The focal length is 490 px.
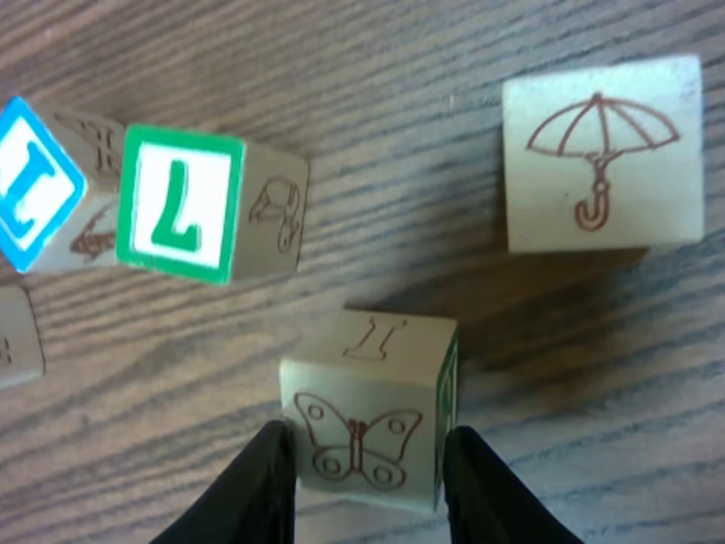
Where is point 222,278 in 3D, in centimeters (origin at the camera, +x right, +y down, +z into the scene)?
(-2.8, 0.1, 10.1)

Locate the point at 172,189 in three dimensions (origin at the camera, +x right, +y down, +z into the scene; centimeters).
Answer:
(-3.9, -1.7, 10.3)

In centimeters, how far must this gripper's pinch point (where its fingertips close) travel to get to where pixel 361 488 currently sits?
0.9

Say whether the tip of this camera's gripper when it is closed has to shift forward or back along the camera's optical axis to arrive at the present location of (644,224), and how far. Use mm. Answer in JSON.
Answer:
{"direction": "back", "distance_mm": 17}

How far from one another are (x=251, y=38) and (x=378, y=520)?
13.1 cm

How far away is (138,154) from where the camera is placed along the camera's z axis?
10.5 cm

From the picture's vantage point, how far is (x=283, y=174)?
0.373ft

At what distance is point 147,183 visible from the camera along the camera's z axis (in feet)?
0.344

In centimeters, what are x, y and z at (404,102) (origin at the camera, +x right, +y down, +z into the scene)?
(1.0, -4.1, 11.8)

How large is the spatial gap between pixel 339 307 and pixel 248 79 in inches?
2.54

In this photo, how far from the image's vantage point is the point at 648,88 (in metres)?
0.075

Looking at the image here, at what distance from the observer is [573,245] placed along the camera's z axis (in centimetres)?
8.1

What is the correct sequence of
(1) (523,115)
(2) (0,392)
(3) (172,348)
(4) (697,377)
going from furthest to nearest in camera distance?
(2) (0,392)
(3) (172,348)
(4) (697,377)
(1) (523,115)

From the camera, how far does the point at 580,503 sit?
0.369 ft

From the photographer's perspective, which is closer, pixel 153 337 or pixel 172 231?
pixel 172 231

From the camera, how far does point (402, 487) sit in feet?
0.309

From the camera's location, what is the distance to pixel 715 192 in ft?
0.325

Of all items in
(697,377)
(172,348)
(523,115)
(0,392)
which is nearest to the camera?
(523,115)

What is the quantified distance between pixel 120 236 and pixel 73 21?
82 millimetres

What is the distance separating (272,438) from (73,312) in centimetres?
10.3

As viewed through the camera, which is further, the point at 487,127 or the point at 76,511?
the point at 76,511

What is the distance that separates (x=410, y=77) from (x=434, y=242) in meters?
0.040

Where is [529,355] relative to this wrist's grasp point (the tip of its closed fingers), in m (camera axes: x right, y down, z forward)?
(0.035, -0.015, 0.018)

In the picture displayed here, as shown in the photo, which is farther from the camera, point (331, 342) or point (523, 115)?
point (331, 342)

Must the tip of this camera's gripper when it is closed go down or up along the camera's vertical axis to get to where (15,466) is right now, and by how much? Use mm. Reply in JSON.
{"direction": "down", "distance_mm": 30}

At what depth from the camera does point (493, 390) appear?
0.383 ft

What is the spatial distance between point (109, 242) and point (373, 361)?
3.20 inches
